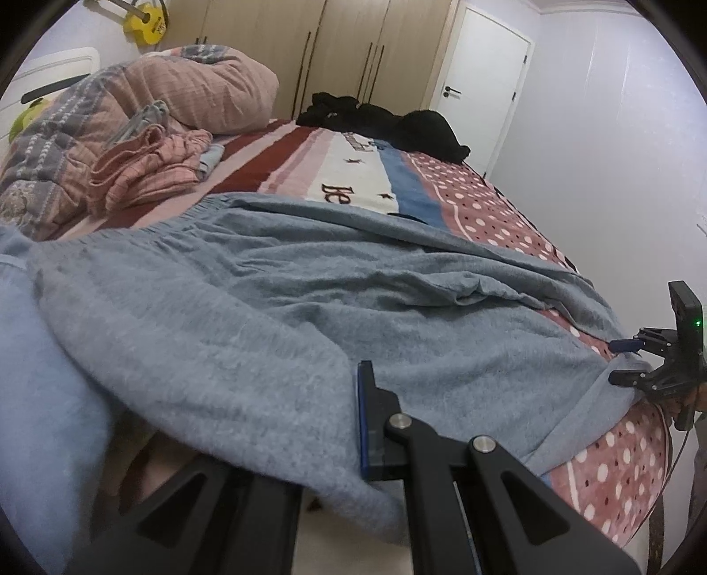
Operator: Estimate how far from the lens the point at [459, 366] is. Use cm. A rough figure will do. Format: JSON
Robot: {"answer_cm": 18}
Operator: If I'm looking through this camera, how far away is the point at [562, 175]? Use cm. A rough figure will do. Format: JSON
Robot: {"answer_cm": 143}
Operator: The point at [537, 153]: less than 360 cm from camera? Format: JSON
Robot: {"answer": true}
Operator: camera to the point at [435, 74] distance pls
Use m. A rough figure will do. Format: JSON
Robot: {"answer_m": 1.38}
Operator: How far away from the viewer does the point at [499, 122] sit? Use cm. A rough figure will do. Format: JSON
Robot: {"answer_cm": 203}
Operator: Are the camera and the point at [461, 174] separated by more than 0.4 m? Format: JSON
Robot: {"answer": true}
